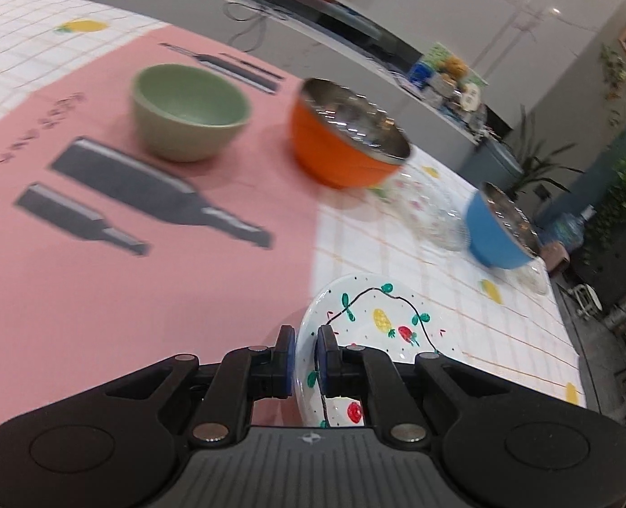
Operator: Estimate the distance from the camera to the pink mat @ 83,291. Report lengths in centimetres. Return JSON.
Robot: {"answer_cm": 15.2}
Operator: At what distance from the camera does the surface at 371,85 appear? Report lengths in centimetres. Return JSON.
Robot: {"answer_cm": 138.5}
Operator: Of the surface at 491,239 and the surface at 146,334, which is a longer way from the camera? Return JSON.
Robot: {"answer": "surface at 491,239"}
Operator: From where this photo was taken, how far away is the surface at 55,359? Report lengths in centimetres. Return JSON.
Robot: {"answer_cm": 12.3}
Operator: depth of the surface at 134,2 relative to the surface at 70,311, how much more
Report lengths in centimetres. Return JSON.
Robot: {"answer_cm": 89.5}
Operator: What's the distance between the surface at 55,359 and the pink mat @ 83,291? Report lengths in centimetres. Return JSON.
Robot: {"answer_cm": 4.2}
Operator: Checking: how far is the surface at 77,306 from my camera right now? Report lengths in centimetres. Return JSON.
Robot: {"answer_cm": 14.6}
